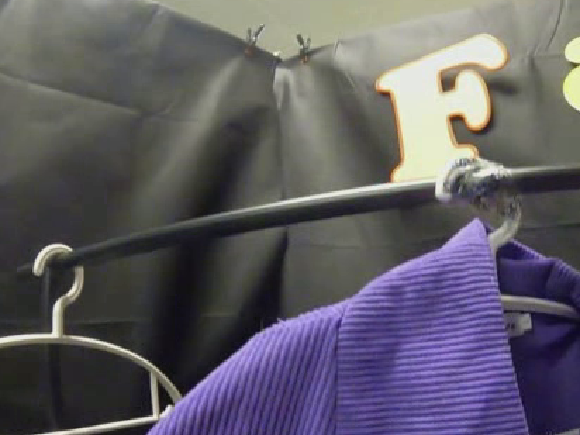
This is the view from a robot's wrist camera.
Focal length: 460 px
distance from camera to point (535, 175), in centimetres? 22.3cm
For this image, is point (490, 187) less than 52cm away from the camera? yes
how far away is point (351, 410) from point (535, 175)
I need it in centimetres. 17.4cm
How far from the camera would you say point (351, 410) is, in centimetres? 15.7cm
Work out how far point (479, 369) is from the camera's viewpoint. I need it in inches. 5.9in
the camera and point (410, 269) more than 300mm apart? no
